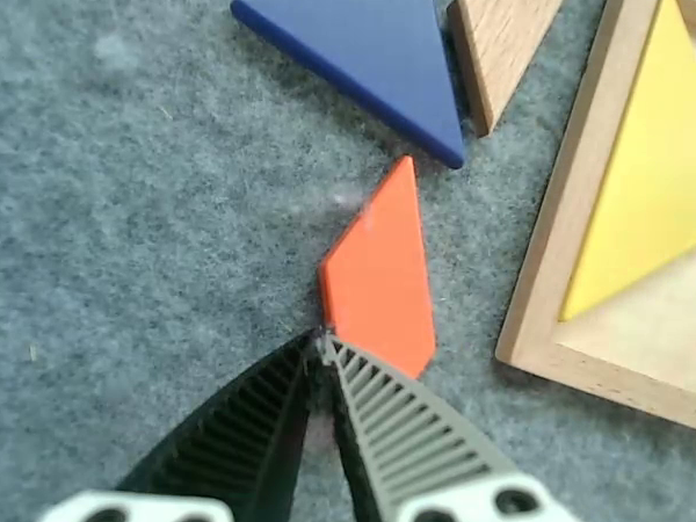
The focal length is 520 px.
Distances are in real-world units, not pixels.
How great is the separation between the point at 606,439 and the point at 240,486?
11.1cm

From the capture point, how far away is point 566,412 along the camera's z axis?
144mm

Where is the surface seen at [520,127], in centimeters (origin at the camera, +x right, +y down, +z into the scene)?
(4.6, -3.6, 14.0)

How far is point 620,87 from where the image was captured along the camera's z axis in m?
0.137

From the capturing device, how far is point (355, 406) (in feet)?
0.322

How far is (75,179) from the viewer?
0.113m

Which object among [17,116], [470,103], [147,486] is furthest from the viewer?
[470,103]

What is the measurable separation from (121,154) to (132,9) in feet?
0.103

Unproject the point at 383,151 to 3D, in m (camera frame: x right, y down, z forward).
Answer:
(0.009, -0.027, 0.130)

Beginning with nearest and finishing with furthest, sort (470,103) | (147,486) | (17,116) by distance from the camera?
(147,486), (17,116), (470,103)

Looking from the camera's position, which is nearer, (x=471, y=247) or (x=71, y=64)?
(x=71, y=64)

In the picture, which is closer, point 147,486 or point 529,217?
point 147,486

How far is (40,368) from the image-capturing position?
0.114 metres

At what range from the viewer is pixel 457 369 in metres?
0.136

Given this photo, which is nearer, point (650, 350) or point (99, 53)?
point (99, 53)

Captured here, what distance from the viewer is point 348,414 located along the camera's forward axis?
0.096 meters

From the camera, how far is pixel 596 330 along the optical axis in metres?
0.142

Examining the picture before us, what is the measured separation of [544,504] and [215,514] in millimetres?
46

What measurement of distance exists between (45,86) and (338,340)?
8.2 centimetres

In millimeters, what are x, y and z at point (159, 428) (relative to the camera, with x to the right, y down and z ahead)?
(-43, 38, 120)

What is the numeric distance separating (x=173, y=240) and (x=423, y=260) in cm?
5.8

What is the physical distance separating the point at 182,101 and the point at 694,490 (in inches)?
6.94

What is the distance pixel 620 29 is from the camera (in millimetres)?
137
